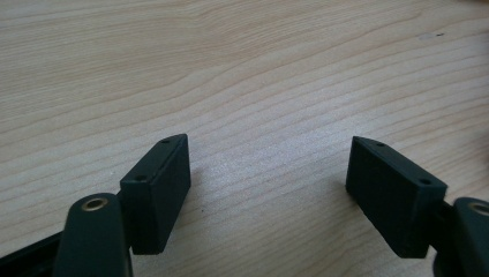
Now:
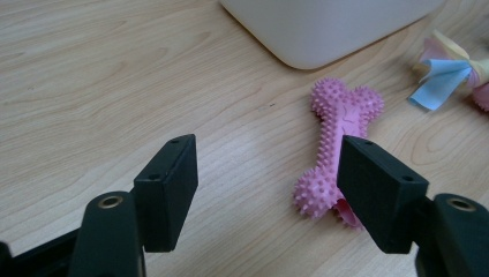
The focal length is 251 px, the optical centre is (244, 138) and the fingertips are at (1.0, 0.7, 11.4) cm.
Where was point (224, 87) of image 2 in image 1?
[369, 6]
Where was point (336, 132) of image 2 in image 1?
out of view
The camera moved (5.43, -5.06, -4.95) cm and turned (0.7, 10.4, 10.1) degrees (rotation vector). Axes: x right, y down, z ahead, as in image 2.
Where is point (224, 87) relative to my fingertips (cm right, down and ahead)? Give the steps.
In image 1: (369, 6)
Lens distortion: small
With the camera's turn undone = (369, 6) rotated by (-0.7, -10.4, -10.1) degrees = (294, 3)
Parallax in y = 3 − 87 = -84 px
Pixels from centre = 3 − 138 = -135 px
Depth = (focal length × move down − pixels from centre × move ahead) / parallax = (251 × (-5.06) − (-135) × (-4.95)) / (-84) = (-1270.06 − 668.25) / (-84) = -1938.31 / (-84) = 23.1 cm
Right of the camera = (x − centre x) × depth / focal length = (224 − 244) × 23.1 / 251 = -1.8 cm
Down from the camera = (y − centre y) × depth / focal length = (87 − 138) × 23.1 / 251 = -4.7 cm
Offset = (right, down, depth) − fingertips = (-1.8, -4.7, 23.1) − (1.0, 0.7, 11.4) = (-2.8, -5.4, 11.7) cm
Between the fingers? no
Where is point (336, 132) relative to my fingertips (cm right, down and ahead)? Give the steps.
In image 1: out of view, so can't triangulate
Depth by eye ≈ 17.8 cm
Right of the camera = (x − centre x) × depth / focal length = (336 − 244) × 17.8 / 251 = 6.5 cm
Down from the camera = (y − centre y) × depth / focal length = (132 − 138) × 17.8 / 251 = -0.4 cm
Offset = (right, down, depth) − fingertips = (6.5, -0.4, 17.8) − (1.0, 0.7, 11.4) = (5.5, -1.1, 6.4) cm
Between the fingers? no
